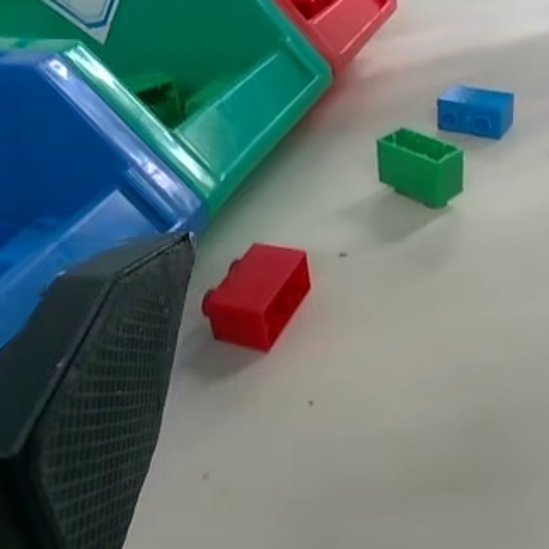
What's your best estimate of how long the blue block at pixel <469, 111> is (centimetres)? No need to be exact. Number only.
3
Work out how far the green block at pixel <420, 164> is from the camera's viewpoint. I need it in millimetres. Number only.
260
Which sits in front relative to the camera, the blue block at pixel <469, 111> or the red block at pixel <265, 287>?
red block
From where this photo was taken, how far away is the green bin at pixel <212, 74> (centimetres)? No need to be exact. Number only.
33
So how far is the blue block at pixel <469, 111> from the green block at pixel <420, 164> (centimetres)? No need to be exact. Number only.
7
